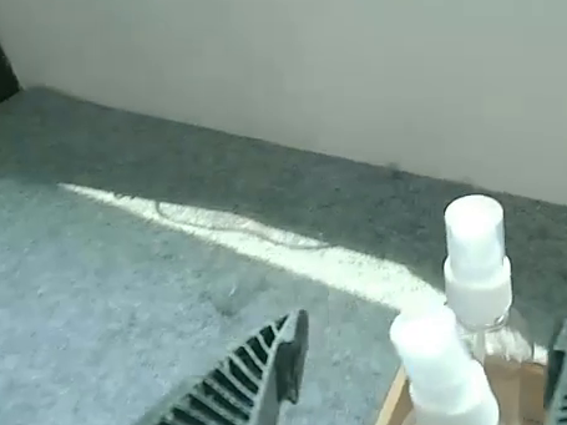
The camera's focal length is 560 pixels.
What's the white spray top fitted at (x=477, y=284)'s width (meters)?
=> 0.02
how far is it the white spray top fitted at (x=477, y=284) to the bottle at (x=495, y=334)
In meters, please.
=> 0.03
